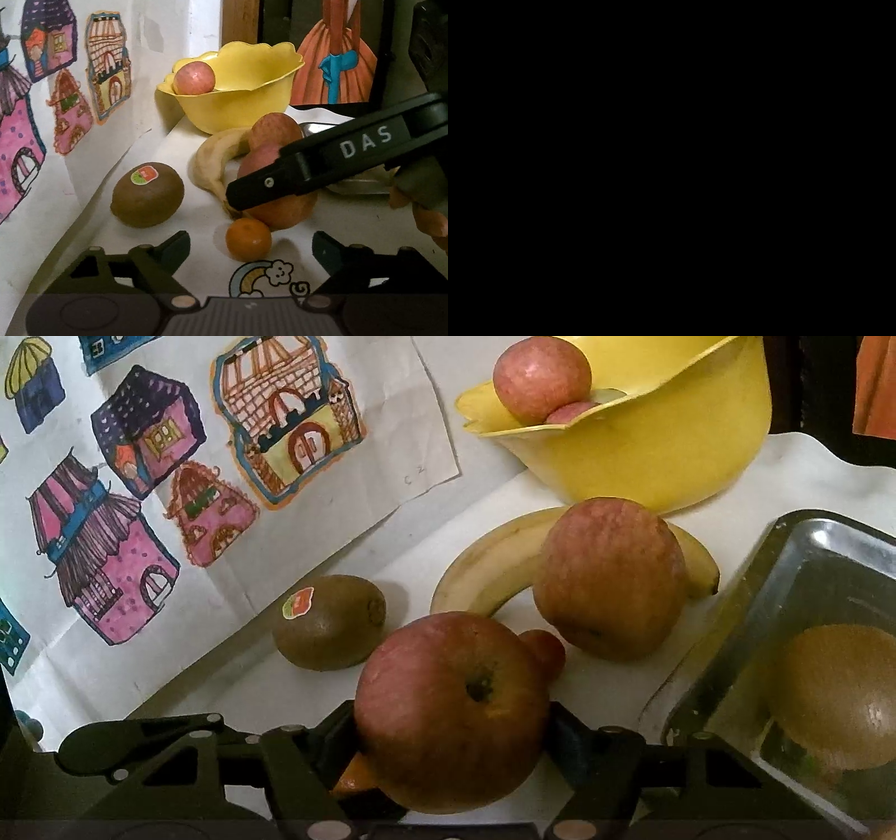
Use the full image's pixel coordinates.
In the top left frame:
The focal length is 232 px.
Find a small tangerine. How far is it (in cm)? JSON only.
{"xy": [249, 238], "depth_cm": 15.4}
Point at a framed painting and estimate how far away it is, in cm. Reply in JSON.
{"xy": [337, 40], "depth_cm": 74.8}
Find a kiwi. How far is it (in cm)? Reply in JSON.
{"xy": [147, 194], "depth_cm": 15.9}
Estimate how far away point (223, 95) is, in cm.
25.5
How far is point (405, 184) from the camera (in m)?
0.110
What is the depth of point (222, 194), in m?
0.216
